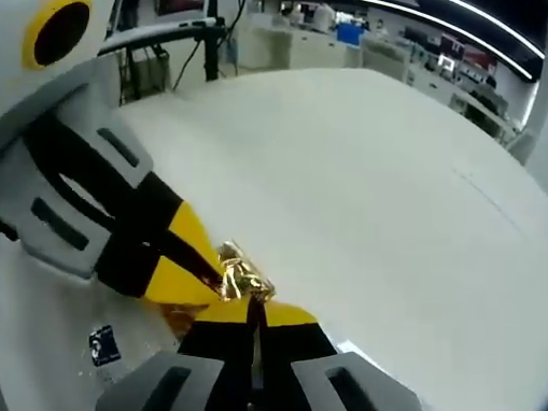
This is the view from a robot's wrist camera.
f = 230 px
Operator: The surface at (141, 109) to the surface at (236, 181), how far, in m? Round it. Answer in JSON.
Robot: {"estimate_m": 0.25}
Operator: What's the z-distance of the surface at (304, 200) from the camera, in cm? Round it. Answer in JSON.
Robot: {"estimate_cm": 19}
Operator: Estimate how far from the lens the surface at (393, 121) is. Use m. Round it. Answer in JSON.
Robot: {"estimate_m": 0.36}
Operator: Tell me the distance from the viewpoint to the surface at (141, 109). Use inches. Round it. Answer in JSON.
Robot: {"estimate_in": 12}
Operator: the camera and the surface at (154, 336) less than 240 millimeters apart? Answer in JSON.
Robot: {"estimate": true}
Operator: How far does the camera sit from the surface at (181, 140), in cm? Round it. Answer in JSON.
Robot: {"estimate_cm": 24}
